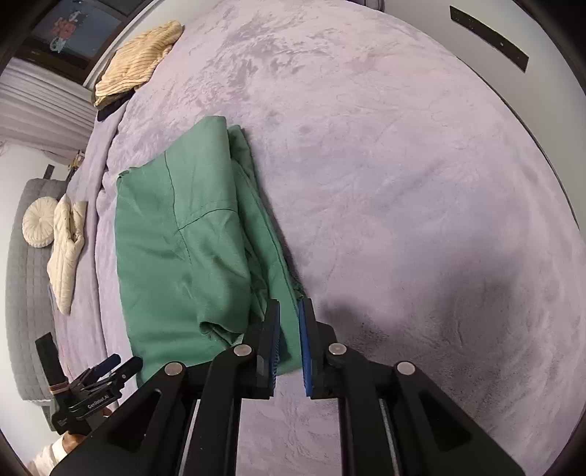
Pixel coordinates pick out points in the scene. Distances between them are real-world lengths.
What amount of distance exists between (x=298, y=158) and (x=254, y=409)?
238 millimetres

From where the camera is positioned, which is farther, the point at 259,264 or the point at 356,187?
the point at 259,264

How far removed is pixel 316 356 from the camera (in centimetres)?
7.6

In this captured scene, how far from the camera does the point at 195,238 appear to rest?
18.2cm

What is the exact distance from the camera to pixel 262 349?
81mm

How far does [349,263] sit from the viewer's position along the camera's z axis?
0.515 ft

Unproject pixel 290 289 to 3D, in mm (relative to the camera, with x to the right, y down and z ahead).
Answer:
(3, 31, 171)

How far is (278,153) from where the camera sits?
206 mm

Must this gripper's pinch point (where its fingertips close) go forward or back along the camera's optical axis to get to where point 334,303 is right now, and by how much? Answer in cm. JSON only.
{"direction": "forward", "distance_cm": 2.9}

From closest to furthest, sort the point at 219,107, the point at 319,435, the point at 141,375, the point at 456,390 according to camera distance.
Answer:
1. the point at 456,390
2. the point at 319,435
3. the point at 141,375
4. the point at 219,107

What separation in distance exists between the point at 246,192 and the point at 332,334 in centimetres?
14.8

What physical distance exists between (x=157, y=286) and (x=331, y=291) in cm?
18.6

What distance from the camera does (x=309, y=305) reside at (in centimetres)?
11.1

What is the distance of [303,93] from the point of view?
195 millimetres

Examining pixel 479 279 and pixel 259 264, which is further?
pixel 259 264

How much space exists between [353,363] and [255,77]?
1.119 feet

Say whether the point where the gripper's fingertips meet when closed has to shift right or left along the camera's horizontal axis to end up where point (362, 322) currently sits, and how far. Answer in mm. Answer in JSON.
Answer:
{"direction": "right", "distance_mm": 51}

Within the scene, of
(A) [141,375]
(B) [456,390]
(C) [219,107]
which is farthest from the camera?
(C) [219,107]

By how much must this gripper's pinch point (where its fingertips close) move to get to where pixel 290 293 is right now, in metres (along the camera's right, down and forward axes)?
(0.001, -0.003, 0.039)

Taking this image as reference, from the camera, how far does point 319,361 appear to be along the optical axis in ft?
0.242

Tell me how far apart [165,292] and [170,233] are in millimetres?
62

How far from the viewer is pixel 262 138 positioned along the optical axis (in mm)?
222

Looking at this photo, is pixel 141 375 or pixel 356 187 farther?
pixel 141 375

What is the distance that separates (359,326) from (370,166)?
4.62 inches

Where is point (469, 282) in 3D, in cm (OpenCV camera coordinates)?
(11.6, 2.1, 10.8)

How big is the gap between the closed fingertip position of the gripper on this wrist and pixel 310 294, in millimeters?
45

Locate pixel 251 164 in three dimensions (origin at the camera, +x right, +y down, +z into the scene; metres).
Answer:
(-0.038, -0.089, 0.221)
